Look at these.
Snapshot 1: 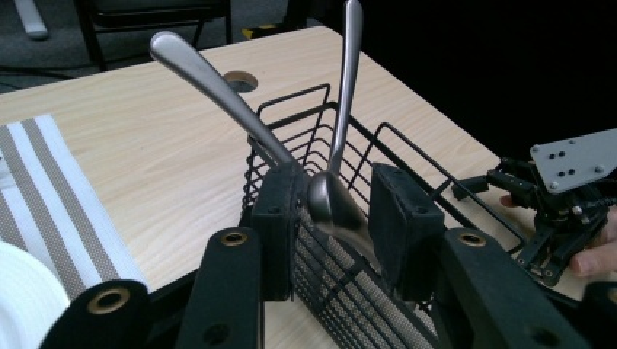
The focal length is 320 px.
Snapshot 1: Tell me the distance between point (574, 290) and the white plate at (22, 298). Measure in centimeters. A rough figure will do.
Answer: 49 cm
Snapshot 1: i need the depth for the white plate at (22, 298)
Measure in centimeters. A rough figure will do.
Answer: 20 cm
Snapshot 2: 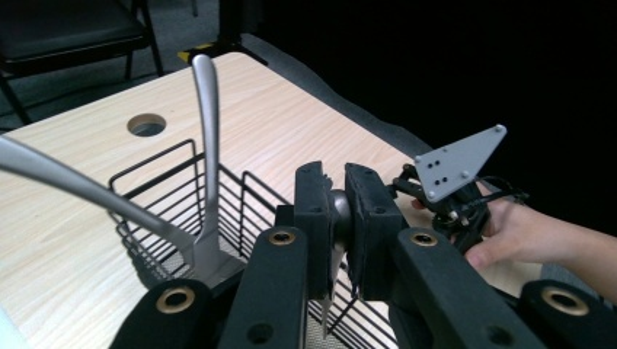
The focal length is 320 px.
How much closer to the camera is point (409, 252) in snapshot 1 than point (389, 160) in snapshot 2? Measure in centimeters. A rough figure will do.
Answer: 39 cm
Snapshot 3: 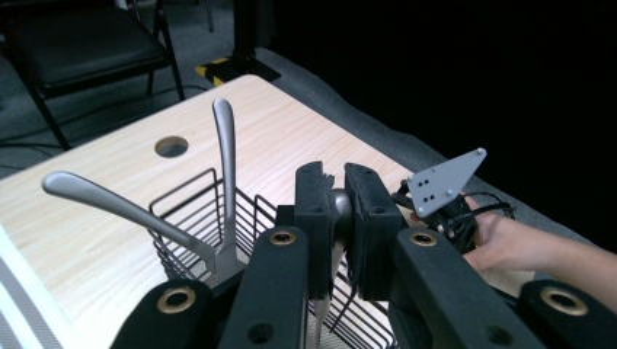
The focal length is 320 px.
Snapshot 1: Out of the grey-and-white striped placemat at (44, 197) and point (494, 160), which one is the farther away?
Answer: point (494, 160)
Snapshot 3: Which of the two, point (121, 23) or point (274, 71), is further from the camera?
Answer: point (274, 71)
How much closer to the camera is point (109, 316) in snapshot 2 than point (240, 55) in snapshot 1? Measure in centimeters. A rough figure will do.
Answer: 20 cm
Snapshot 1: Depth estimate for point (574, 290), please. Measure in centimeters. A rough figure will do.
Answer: 34 cm
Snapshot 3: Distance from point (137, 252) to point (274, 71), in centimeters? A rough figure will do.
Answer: 144 cm
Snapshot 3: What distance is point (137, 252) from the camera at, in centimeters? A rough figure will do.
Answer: 37 cm
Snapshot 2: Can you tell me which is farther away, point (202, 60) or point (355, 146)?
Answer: point (355, 146)
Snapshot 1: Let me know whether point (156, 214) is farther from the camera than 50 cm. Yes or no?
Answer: no
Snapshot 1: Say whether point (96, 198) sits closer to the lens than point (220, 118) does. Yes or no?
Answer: yes
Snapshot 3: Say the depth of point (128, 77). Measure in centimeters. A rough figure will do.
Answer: 102 cm
